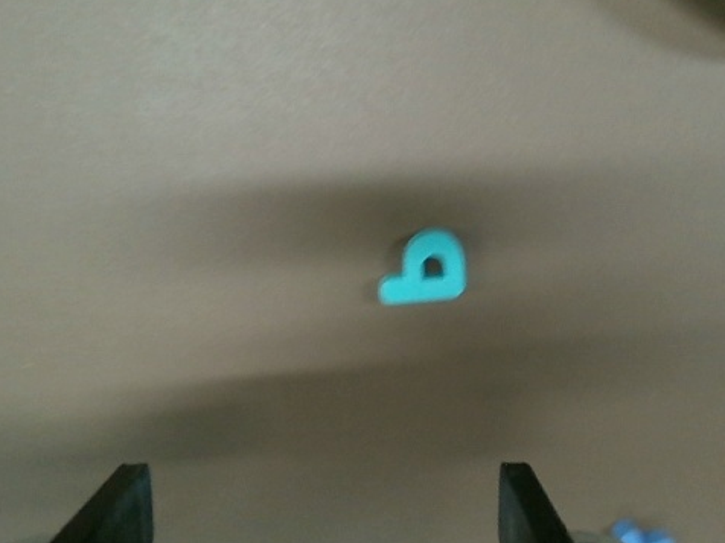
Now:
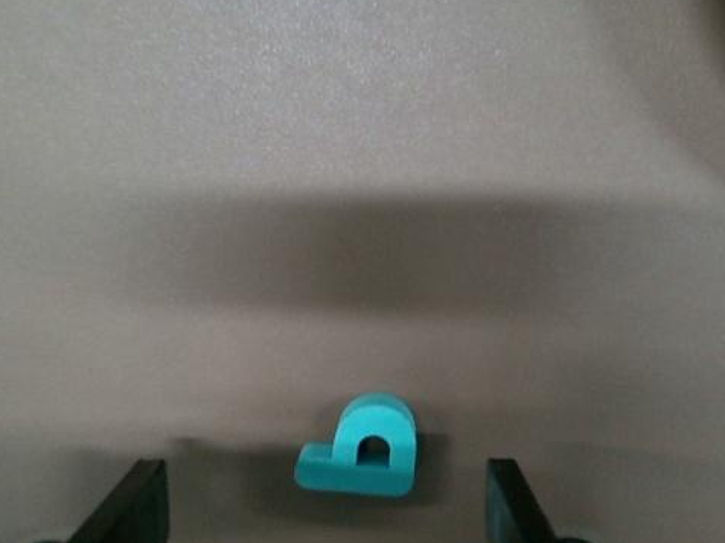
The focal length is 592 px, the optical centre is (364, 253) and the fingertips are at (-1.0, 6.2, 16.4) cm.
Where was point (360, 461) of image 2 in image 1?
[423, 277]
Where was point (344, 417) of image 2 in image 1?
[409, 247]
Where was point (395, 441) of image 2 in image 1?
[447, 257]
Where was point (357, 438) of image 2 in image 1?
[420, 259]
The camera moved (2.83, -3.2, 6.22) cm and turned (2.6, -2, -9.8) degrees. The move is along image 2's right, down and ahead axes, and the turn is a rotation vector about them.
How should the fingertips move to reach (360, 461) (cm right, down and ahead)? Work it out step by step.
In image 1: (423, 277)
Lens distortion: small
Without the rotation = (423, 277) rotated by (-2.6, 2, 9.8) degrees = (437, 316)
Parallax in y = 316 - 461 = -145 px
Pixels from centre = 316 - 253 = 63 px
Depth = (focal length × move down - pixels from centre × move ahead) / parallax = (592 × (-3.2) - 63 × 6.22) / (-145) = (-1894.4 - 391.86) / (-145) = -2286.26 / (-145) = 15.8 cm
Right of the camera = (x - centre x) × depth / focal length = (360 - 364) × 15.8 / 592 = -0.1 cm
Down from the camera = (y - centre y) × depth / focal length = (461 - 253) × 15.8 / 592 = 5.6 cm
Offset = (right, down, depth) - fingertips = (-0.1, 5.6, 15.8) - (-1.0, 6.2, 16.4) = (0.9, -0.6, -0.6) cm
Between the fingers? yes
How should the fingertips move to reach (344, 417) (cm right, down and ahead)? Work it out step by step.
In image 1: (409, 247)
Lens distortion: small
Without the rotation = (409, 247) rotated by (-2.6, 2, 9.8) degrees = (428, 283)
Parallax in y = 283 - 417 = -134 px
Pixels from centre = 283 - 253 = 30 px
Depth = (focal length × move down - pixels from centre × move ahead) / parallax = (592 × (-3.2) - 30 × 6.22) / (-134) = (-1894.4 - 186.6) / (-134) = -2081 / (-134) = 15.5 cm
Right of the camera = (x - centre x) × depth / focal length = (344 - 364) × 15.5 / 592 = -0.5 cm
Down from the camera = (y - centre y) × depth / focal length = (417 - 253) × 15.5 / 592 = 4.3 cm
Offset = (right, down, depth) - fingertips = (-0.5, 4.3, 15.5) - (-1.0, 6.2, 16.4) = (0.5, -1.9, -0.9) cm
Between the fingers? no
